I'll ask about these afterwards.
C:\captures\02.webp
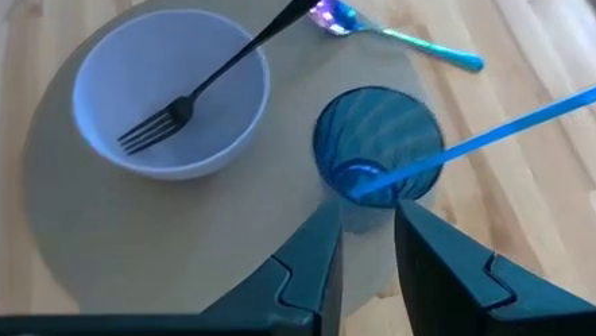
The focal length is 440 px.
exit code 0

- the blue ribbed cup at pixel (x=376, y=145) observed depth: 0.358 m
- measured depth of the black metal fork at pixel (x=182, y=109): 0.374 m
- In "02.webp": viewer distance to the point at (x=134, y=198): 0.392 m
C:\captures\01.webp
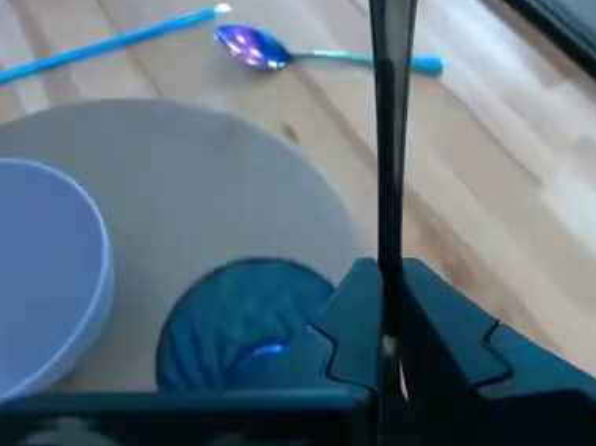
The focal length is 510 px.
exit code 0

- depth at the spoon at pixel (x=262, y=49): 0.443 m
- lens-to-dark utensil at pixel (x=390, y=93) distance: 0.094 m
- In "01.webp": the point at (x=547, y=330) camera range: 0.343 m
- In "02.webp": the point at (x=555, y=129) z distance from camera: 0.412 m
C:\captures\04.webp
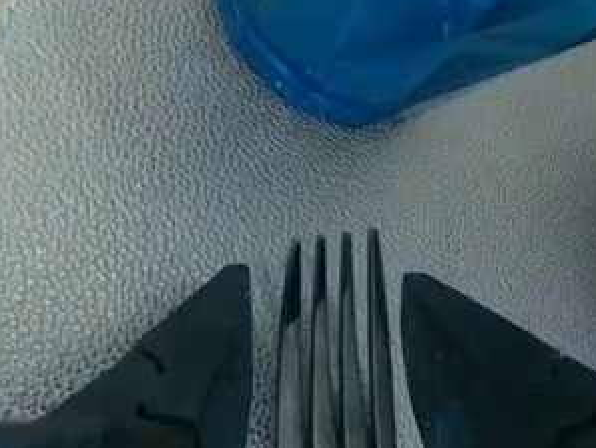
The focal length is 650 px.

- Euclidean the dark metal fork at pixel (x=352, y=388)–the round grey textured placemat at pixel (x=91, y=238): 0.056 m
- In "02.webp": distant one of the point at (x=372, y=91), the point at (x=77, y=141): the point at (x=77, y=141)
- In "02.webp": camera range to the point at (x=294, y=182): 0.396 m
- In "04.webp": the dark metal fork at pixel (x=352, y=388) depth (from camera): 0.127 m
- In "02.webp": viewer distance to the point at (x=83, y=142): 0.413 m
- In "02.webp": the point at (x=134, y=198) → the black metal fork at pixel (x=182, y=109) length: 0.089 m
